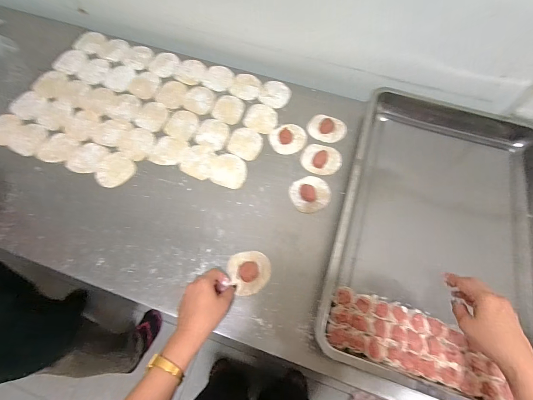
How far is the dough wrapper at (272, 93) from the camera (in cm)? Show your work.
Edge pixels: (261, 87), (289, 100)
Real size: about 7.6 cm
Size in the image = sqrt((289 - 261)^2 + (100 - 87)^2) = 31 px
Focal length: about 280 px
Depth = focal length * real size / size in the image = 280 * 7.6 / 31 = 68.6 cm
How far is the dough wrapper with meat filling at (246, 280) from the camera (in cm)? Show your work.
Edge pixels: (226, 271), (271, 271)
Real size: about 8.2 cm
Size in the image = 271 - 226 = 45 px
Depth = focal length * real size / size in the image = 280 * 8.2 / 45 = 51.0 cm
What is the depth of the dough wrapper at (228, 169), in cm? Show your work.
Edge pixels: (209, 171), (247, 171)
Real size: about 8.2 cm
Size in the image = 247 - 209 = 38 px
Depth = focal length * real size / size in the image = 280 * 8.2 / 38 = 60.4 cm
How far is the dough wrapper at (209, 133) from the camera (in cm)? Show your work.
Edge pixels: (198, 128), (226, 141)
Real size: about 7.3 cm
Size in the image = sqrt((226 - 198)^2 + (141 - 128)^2) = 31 px
Depth = focal length * real size / size in the image = 280 * 7.3 / 31 = 65.9 cm
